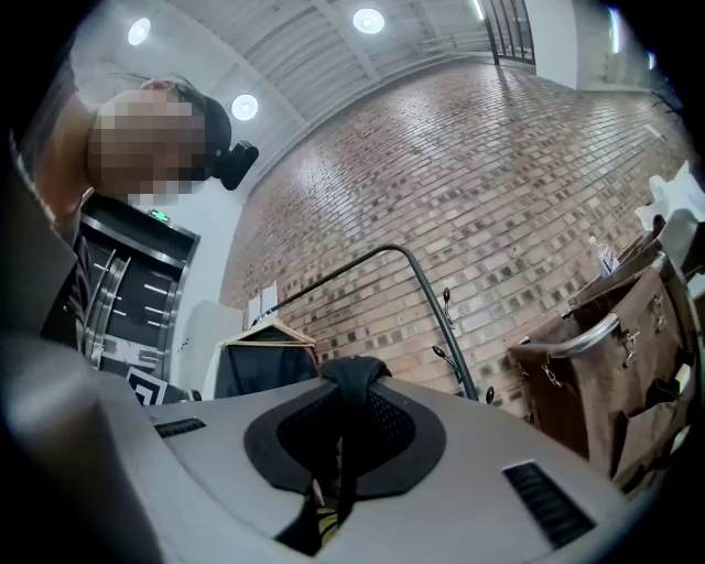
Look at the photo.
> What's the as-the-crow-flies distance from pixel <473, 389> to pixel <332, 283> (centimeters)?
82.5 cm
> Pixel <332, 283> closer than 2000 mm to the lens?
Yes
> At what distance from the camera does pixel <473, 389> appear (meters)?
0.319 m
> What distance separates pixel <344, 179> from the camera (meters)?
1.335 m
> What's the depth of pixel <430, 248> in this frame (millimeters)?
744 mm
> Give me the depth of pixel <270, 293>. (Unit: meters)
1.294 m
